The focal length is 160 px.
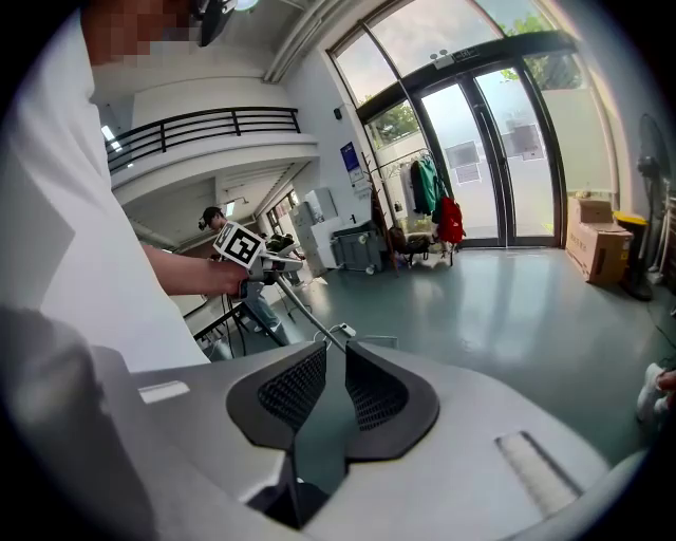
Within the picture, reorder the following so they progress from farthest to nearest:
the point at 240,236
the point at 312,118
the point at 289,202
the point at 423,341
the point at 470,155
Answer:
the point at 289,202, the point at 312,118, the point at 470,155, the point at 423,341, the point at 240,236

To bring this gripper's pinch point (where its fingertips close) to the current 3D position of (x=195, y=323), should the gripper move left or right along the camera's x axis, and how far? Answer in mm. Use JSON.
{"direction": "left", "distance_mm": 943}

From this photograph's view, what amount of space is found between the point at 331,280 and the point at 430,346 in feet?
6.498

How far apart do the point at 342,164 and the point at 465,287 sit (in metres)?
2.616

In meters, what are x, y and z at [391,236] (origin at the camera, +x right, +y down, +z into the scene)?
(0.790, -0.449, 2.313)

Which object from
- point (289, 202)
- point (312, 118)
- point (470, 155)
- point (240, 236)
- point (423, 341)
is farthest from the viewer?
point (289, 202)

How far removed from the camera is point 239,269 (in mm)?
279

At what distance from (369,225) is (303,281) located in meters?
1.808

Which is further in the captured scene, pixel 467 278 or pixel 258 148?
pixel 258 148

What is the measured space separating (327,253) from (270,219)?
3162mm

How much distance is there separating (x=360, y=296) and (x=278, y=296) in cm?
170.2

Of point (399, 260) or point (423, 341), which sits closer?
point (423, 341)

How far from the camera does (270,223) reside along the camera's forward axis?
517.3 centimetres

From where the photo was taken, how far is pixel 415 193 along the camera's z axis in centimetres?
171.0

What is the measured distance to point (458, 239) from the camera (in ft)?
5.486

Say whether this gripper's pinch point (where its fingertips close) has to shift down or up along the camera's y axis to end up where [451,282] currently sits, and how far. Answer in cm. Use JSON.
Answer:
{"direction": "down", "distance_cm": 12.4}

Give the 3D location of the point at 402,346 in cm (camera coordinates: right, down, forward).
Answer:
(47.2, 58.8, 105.9)

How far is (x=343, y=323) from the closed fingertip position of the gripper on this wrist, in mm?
1488

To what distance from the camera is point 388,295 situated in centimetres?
174.1

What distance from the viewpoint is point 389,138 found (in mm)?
2064

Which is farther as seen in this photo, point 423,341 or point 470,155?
point 470,155

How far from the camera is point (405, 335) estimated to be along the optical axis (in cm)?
114.4

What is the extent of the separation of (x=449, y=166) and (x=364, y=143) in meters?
1.340

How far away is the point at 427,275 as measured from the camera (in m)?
1.818

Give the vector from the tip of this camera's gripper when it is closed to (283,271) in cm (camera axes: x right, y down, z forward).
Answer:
(-11.6, -4.2, 24.1)

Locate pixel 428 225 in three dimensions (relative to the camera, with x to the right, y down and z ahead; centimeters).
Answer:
(139.4, -63.1, 226.4)

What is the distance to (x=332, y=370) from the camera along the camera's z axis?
1.066 meters
